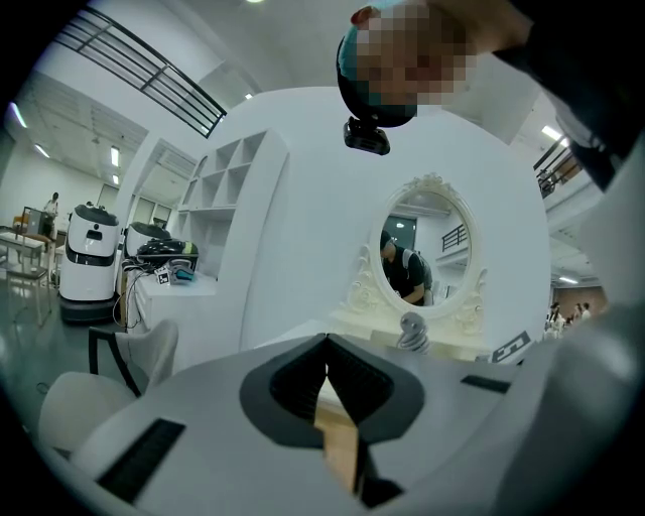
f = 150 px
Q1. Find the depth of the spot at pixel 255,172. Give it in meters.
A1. 0.828 m

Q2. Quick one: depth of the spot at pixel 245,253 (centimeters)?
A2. 88.4 cm

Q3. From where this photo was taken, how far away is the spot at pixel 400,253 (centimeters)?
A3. 68.5 cm

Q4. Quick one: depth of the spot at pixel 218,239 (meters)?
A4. 1.207 m

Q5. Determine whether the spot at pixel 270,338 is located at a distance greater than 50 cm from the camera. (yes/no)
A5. Yes

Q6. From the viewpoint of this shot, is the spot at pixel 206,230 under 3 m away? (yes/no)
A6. Yes

